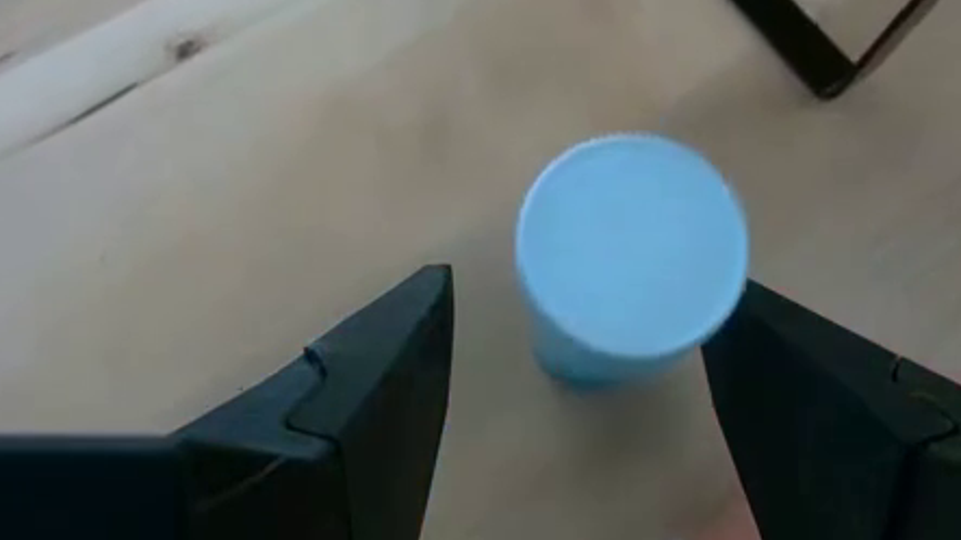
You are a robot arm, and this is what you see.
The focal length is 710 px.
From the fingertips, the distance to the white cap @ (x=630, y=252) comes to 0.03 meters.
